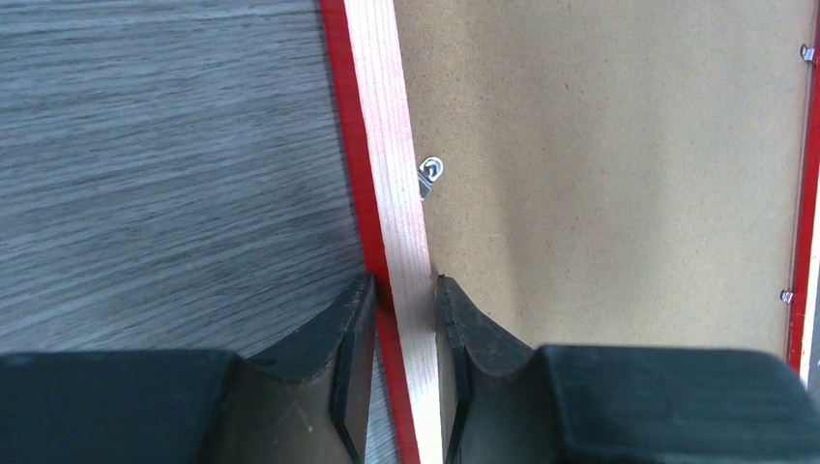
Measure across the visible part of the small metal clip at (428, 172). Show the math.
Physical span ≈ 1.3 cm
Endpoints: (419, 187), (438, 157)
Apparent span = √((438 - 419)² + (187 - 157)²) = 36 px
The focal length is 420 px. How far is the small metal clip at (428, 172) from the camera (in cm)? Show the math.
Distance = focal length · physical span / apparent span = 420 · 1.3 / 36 = 15.2 cm
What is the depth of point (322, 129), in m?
0.13
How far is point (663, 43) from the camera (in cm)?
19.9
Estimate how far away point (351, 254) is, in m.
0.15
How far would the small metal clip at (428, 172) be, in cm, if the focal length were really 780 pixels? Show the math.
Distance = focal length · physical span / apparent span = 780 · 1.3 / 36 = 28.2 cm
